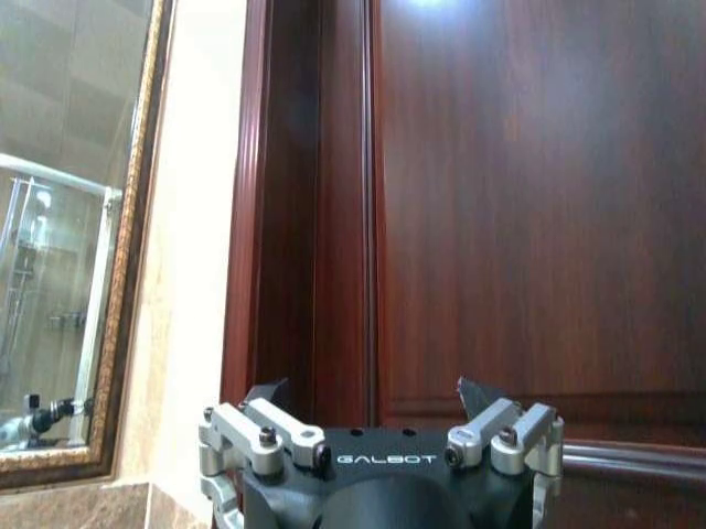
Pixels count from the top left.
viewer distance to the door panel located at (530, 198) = 13.5 inches
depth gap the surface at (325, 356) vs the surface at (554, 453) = 15.6 inches
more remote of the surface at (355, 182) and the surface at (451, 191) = The surface at (355, 182)
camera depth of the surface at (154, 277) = 34.6 inches
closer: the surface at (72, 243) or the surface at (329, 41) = The surface at (329, 41)
